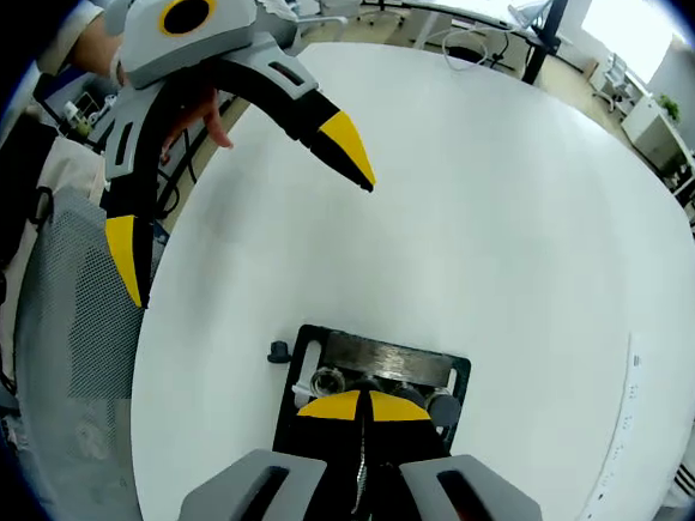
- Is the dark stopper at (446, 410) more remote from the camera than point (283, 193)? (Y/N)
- N.
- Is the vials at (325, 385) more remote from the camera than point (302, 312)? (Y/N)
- N.
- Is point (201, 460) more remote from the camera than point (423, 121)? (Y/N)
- N.
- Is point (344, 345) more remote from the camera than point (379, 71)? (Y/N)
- N.
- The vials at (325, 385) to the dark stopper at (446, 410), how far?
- 6.9 centimetres.
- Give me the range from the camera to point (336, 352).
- 13.4 centimetres.
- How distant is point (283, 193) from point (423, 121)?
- 18.7 centimetres.
